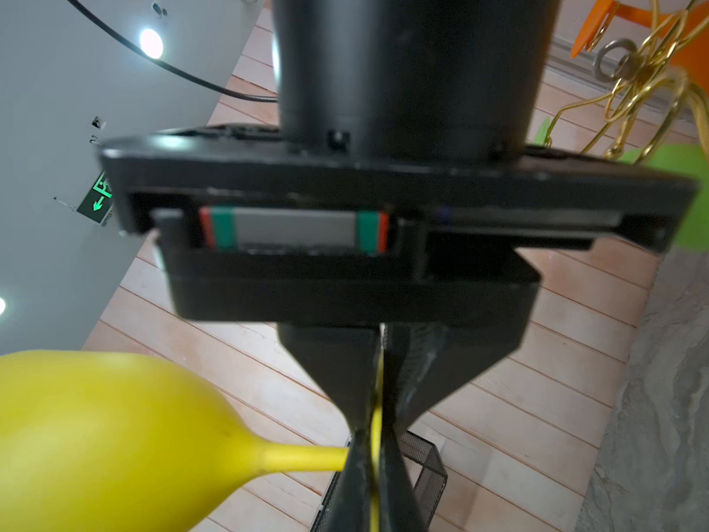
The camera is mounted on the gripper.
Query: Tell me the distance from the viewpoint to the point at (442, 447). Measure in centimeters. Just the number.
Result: 51.7
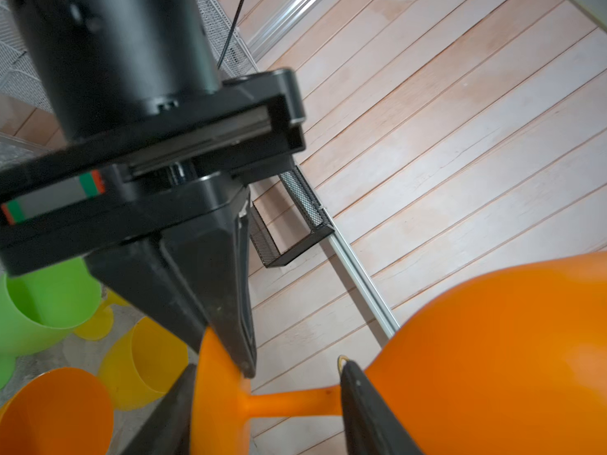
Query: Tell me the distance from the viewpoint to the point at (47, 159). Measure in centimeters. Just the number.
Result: 6.5
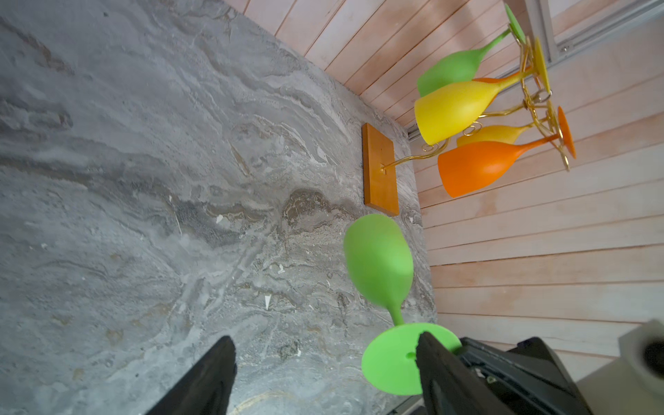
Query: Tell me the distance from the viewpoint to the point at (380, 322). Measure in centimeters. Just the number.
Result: 50.6
